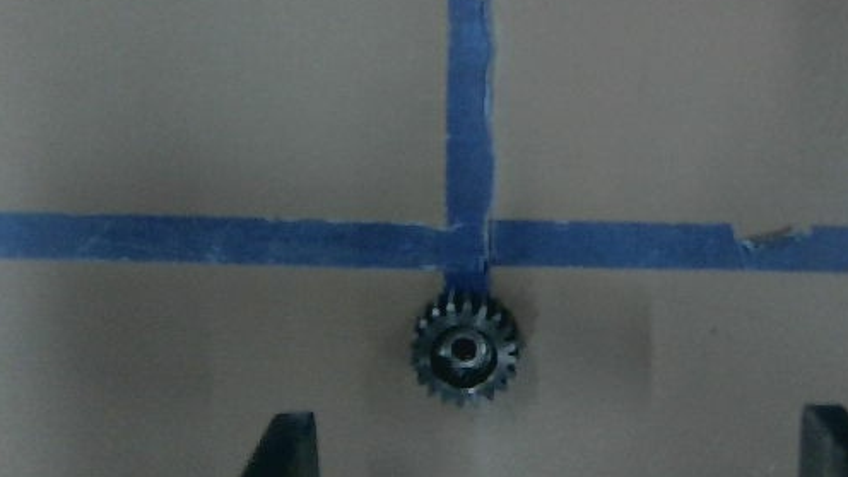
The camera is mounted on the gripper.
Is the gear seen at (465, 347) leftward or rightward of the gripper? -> left
